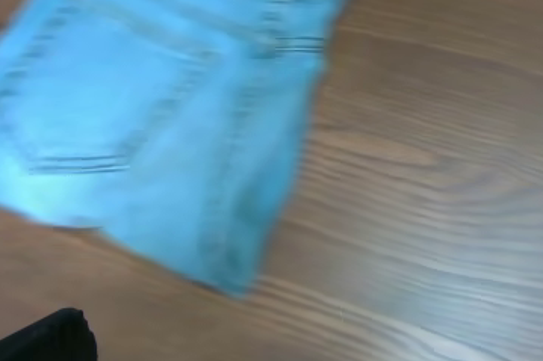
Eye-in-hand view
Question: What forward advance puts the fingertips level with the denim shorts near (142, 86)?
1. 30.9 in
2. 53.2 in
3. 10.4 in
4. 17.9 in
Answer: 3. 10.4 in

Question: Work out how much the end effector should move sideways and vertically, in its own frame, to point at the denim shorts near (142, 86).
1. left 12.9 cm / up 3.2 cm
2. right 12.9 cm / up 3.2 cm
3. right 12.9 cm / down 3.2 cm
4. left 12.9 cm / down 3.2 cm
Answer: 4. left 12.9 cm / down 3.2 cm

